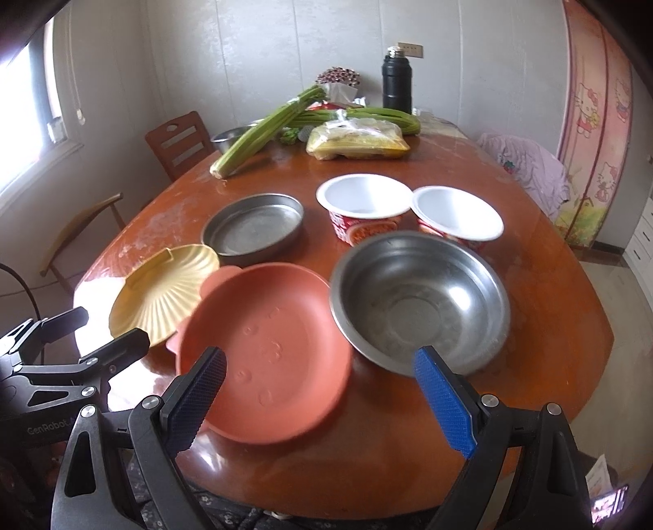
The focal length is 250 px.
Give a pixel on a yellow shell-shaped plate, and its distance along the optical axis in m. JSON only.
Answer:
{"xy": [163, 298], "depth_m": 0.247}

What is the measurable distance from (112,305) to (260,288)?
188 mm

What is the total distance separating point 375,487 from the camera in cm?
12.1

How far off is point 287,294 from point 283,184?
0.901 feet

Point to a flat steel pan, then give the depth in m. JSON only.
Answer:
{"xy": [253, 224], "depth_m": 0.336}

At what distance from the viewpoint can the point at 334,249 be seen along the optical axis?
286 millimetres

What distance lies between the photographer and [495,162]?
49.3 cm

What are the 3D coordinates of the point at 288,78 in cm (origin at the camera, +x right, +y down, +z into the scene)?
(-16.3, -98.5, 93.4)

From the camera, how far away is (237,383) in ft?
0.575

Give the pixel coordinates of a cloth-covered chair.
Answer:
[527, 171]

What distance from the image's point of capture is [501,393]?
150 mm

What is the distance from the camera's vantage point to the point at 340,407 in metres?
0.165

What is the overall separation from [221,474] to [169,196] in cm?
55.6

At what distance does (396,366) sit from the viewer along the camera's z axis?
139mm

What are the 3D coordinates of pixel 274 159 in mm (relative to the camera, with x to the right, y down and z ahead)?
(-111, -278, 532)

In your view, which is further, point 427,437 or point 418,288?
point 418,288

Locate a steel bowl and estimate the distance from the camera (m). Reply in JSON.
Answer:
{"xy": [420, 302], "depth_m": 0.220}

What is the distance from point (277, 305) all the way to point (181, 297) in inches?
4.54

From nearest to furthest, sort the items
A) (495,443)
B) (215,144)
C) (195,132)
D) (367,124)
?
(495,443) → (367,124) → (215,144) → (195,132)

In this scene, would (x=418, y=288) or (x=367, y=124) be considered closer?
(x=418, y=288)

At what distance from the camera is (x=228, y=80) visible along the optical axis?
938 mm

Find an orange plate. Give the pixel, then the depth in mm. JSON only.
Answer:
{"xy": [265, 351], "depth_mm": 195}
